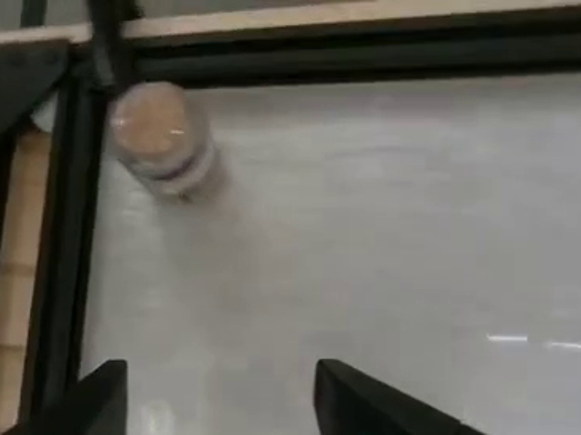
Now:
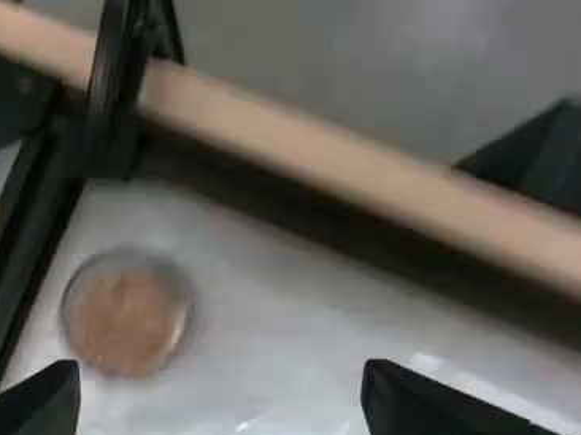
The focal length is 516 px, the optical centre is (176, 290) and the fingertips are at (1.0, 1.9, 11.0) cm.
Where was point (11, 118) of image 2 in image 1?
[45, 76]
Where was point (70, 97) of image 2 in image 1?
[80, 49]
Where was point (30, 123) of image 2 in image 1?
[58, 75]
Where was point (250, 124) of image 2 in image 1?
[199, 24]
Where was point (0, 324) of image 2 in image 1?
[76, 222]
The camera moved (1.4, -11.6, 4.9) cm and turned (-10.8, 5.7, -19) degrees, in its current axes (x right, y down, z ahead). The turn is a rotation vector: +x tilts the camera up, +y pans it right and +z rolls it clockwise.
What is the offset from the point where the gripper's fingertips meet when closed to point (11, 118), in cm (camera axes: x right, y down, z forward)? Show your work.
Match in image 1: (45, 76)
Lens distortion: small
Without the rotation = (45, 76) rotated by (10.8, -5.7, 19) degrees = (78, -102)
Disparity in y = -102 - 118 = -220 px
Pixels from centre = -102 - 290 = -392 px
Depth = (focal length × move down - pixels from centre × move ahead) / disparity = (516 × (-11.6) - (-392) × 4.9) / (-220) = (-5985.6 - (-1920.8)) / (-220) = -4064.8 / (-220) = 18.5 cm
Right of the camera = (x - centre x) × depth / focal length = (11 - 176) × 18.5 / 516 = -5.9 cm
Down from the camera = (y - centre y) × depth / focal length = (118 - 290) × 18.5 / 516 = -6.2 cm
Offset = (right, down, depth) - fingertips = (-5.9, -6.2, 18.5) - (1.0, 1.9, 11.0) = (-6.9, -8.1, 7.5) cm
Would closing now pinch that exact spot? no
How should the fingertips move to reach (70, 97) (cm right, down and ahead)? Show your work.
Match in image 1: (80, 49)
Lens distortion: small
Without the rotation = (80, 49) rotated by (10.8, -5.7, 19) degrees = (125, -118)
Disparity in y = -118 - 97 = -215 px
Pixels from centre = -118 - 290 = -408 px
Depth = (focal length × move down - pixels from centre × move ahead) / disparity = (516 × (-11.6) - (-408) × 4.9) / (-215) = (-5985.6 - (-1999.2)) / (-215) = -3986.4 / (-215) = 18.5 cm
Right of the camera = (x - centre x) × depth / focal length = (70 - 176) × 18.5 / 516 = -3.8 cm
Down from the camera = (y - centre y) × depth / focal length = (97 - 290) × 18.5 / 516 = -6.9 cm
Offset = (right, down, depth) - fingertips = (-3.8, -6.9, 18.5) - (1.0, 1.9, 11.0) = (-4.8, -8.8, 7.5) cm
Would closing now pinch that exact spot? no
